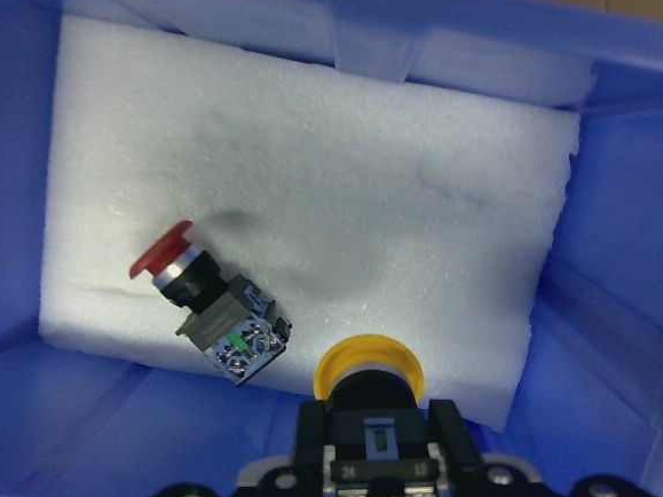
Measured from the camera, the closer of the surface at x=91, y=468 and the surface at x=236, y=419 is the surface at x=91, y=468.
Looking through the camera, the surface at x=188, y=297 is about 25 centimeters away.
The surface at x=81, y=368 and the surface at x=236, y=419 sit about 9 centimeters from each other.
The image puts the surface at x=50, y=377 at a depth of 27 centimeters.
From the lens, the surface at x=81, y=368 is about 28 centimeters away.
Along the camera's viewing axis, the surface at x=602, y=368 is 21 centimeters out.
